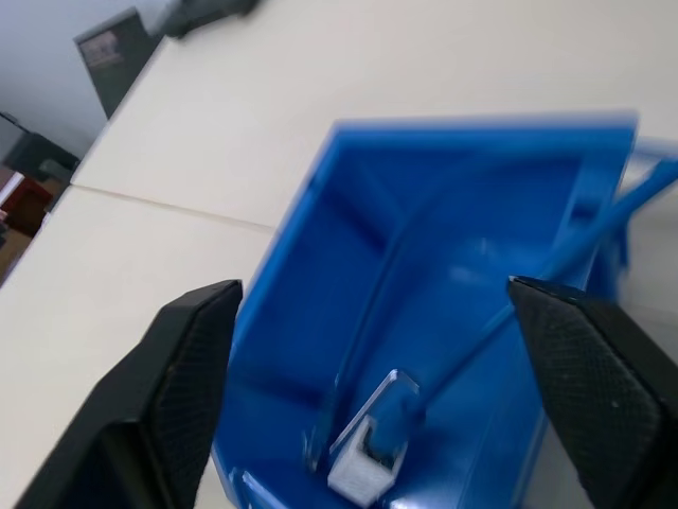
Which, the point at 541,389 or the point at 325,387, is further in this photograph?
the point at 325,387

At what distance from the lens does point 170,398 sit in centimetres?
6.2

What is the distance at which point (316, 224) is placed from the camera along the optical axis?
0.204 metres

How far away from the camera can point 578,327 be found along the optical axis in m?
0.072

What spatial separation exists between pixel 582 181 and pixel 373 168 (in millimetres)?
97

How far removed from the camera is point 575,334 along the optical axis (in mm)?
73

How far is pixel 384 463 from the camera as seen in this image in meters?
0.167

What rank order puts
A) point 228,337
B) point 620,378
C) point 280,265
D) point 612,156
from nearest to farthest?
point 620,378 < point 228,337 < point 612,156 < point 280,265

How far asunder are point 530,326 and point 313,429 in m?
0.142

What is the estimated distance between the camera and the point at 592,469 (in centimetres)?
6.6

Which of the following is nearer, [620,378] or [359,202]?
[620,378]

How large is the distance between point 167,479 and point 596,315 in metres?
0.075

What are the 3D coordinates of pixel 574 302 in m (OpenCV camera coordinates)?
(0.043, 0.009, 0.075)

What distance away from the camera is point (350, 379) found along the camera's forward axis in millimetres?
213

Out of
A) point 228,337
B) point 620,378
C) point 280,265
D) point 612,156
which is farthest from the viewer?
point 280,265

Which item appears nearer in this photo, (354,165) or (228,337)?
(228,337)

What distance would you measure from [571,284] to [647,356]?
0.066 metres

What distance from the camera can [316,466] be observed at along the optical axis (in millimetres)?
194

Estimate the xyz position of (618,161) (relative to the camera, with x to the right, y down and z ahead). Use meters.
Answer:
(0.089, -0.029, 0.130)

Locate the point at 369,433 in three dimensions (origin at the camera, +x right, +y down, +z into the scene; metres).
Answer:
(0.014, 0.074, 0.173)

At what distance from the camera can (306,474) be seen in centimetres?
18.3

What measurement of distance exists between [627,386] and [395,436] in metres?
0.121

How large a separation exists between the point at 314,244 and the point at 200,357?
0.134 meters
